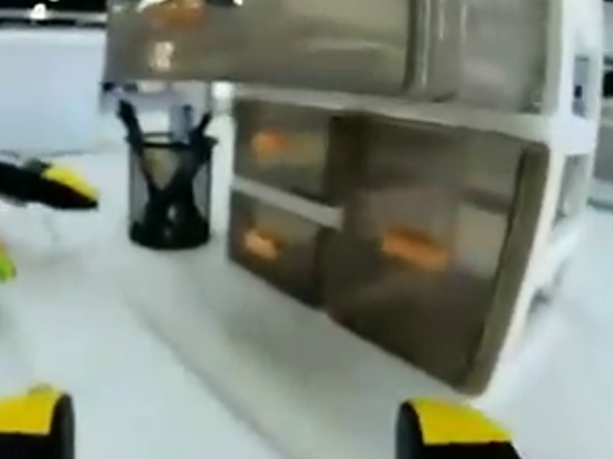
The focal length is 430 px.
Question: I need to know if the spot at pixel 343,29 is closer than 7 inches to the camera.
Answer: yes

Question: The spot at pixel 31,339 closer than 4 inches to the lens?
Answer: no

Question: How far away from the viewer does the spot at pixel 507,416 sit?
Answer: 7.9 inches

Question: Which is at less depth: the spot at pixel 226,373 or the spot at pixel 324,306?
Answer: the spot at pixel 226,373

